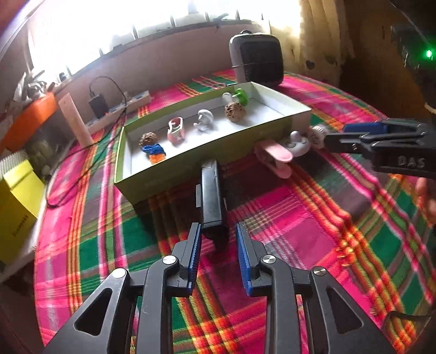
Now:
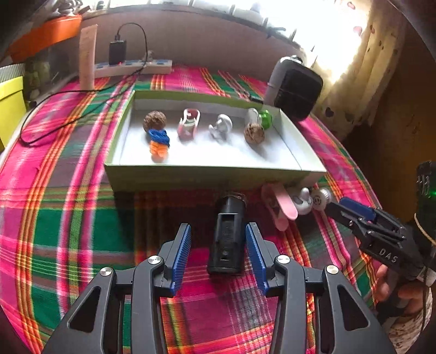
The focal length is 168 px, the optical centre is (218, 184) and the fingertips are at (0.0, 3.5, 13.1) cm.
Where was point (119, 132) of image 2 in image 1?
[122, 160]
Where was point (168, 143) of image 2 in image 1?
[163, 151]
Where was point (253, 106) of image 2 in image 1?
[226, 90]
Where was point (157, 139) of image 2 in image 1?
[151, 150]
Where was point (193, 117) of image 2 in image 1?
[178, 123]
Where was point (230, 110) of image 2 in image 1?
[208, 104]
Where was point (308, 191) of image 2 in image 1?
[297, 132]
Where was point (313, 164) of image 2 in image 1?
[296, 109]
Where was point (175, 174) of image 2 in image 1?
[169, 167]
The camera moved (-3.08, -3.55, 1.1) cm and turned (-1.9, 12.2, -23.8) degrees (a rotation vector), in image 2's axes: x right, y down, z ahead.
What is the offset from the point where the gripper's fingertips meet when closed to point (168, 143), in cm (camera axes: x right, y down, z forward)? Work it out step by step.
Match in image 1: (163, 151)
Lens distortion: small
Without the rotation = (163, 151) rotated by (1.9, -12.2, 23.8) degrees = (142, 113)
Disparity in y = 113 - 143 = -30 px
Pixels from centre = 113 - 184 = -71 px
Depth = (focal length · move down - pixels from centre · move ahead) / disparity = (168 · (-3.55) - (-71) · 1.1) / (-30) = (-596.4 - (-78.1)) / (-30) = -518.3 / (-30) = 17.3 cm
Right of the camera ≈ -5.4 cm
Down from the camera ≈ -4.5 cm
Offset = (right, down, depth) - fingertips = (-5.4, -4.5, 17.3) - (0.0, 3.5, 13.1) = (-5.4, -8.0, 4.2) cm
Between the fingers? no
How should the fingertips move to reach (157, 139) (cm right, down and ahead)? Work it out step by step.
Match in image 1: (151, 150)
Lens distortion: small
Without the rotation = (151, 150) rotated by (1.9, -12.2, 23.8) degrees = (129, 105)
Disparity in y = 105 - 139 = -34 px
Pixels from centre = 105 - 184 = -79 px
Depth = (focal length · move down - pixels from centre · move ahead) / disparity = (168 · (-3.55) - (-79) · 1.1) / (-34) = (-596.4 - (-86.9)) / (-34) = -509.5 / (-34) = 15.0 cm
Right of the camera ≈ -5.8 cm
Down from the camera ≈ -4.4 cm
Offset = (right, down, depth) - fingertips = (-5.8, -4.4, 15.0) - (0.0, 3.5, 13.1) = (-5.8, -7.9, 1.9) cm
Between the fingers? no
